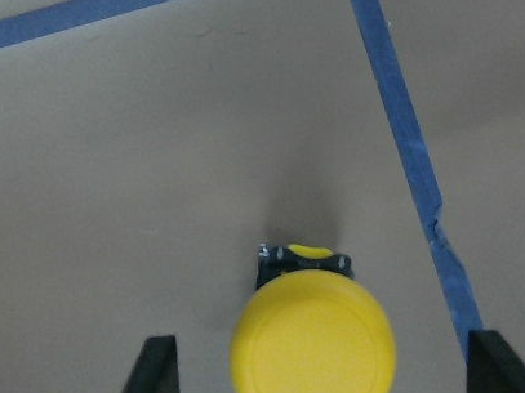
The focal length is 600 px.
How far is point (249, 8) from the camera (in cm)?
22.2
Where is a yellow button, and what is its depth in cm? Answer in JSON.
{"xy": [312, 349], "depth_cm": 16.2}
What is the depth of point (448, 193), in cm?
21.9
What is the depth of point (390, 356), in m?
0.167
